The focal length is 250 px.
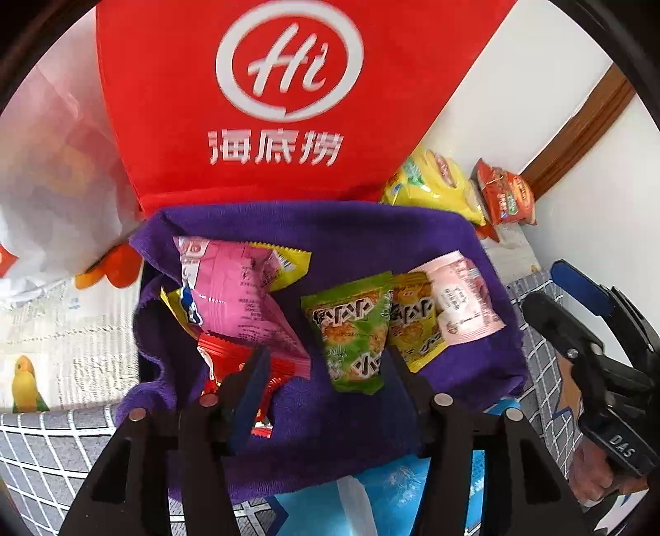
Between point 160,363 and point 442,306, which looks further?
point 442,306

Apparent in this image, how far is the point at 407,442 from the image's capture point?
71 mm

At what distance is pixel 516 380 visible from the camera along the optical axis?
18.5 cm

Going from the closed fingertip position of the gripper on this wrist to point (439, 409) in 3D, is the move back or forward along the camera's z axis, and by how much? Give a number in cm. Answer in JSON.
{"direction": "back", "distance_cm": 6.2}

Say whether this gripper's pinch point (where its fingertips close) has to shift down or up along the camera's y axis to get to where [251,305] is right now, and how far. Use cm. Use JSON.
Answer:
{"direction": "up", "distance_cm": 2.5}

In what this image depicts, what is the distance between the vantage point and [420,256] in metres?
0.252

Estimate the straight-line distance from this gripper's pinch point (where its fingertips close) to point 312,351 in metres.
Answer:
0.058

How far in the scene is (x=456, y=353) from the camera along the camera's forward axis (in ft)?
0.703

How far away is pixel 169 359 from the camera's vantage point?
129 millimetres

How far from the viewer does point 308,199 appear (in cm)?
21.0

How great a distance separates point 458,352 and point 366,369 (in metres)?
0.122

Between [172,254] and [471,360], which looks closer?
[172,254]

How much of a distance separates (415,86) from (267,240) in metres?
0.170

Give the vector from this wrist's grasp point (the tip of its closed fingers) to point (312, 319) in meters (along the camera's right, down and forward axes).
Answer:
(-0.008, -0.012, 0.041)

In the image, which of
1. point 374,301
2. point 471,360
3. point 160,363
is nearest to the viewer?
point 160,363

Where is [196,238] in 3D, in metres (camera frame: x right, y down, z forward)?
(-0.083, -0.031, 0.147)

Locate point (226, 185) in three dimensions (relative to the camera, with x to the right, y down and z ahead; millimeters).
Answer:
(-76, -78, 175)

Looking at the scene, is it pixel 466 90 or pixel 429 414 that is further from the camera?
pixel 466 90

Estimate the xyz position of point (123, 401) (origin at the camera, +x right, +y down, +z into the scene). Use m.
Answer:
(-0.118, 0.067, 0.102)

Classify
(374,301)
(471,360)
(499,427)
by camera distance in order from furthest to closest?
(471,360)
(374,301)
(499,427)

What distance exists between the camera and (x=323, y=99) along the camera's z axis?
127mm

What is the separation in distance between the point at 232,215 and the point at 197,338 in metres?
0.106

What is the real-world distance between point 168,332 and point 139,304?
0.089 ft

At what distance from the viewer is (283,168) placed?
17.4 centimetres

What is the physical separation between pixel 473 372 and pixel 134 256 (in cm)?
34.2

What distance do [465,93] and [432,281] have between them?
27.8 centimetres

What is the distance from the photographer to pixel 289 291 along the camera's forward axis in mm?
202
